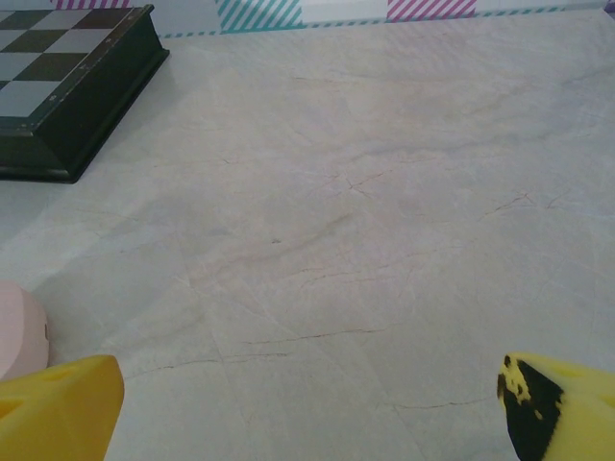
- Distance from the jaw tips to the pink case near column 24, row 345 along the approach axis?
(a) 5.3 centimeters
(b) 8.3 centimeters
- a
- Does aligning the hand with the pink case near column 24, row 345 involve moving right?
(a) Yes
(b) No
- b
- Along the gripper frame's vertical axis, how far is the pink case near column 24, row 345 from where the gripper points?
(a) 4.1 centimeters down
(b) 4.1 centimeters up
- a
